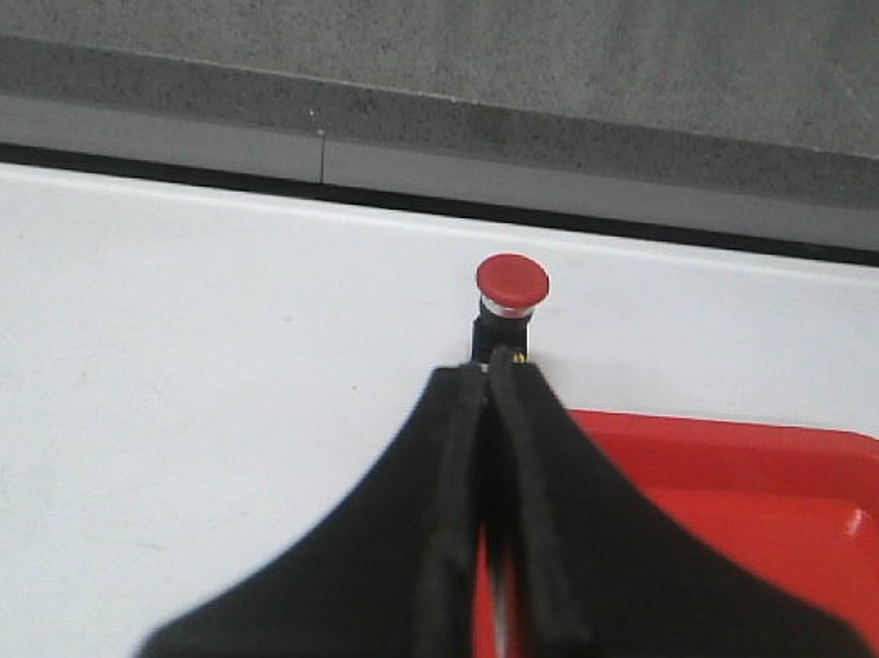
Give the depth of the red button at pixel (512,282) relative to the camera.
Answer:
I'd estimate 41.9cm.
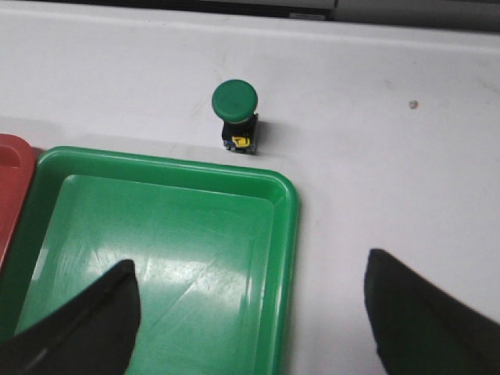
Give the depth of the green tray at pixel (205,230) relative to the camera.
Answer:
I'd estimate 35.8cm.
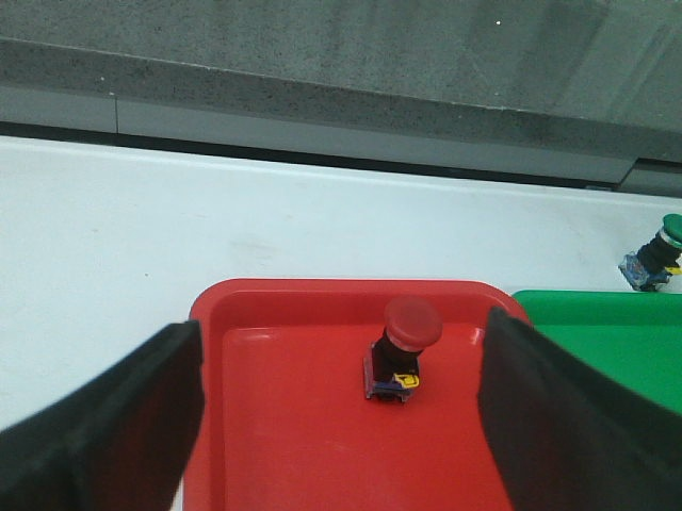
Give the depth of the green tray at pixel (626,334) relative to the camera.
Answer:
I'd estimate 47.5cm.
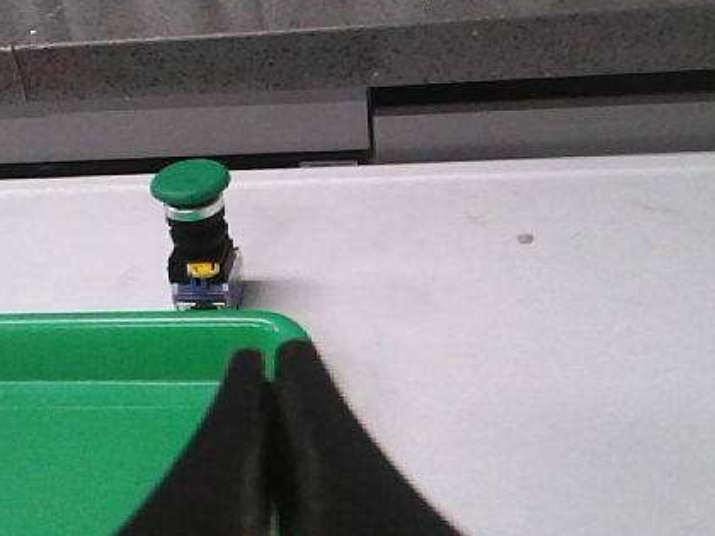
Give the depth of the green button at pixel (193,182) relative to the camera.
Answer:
I'd estimate 39.6cm.
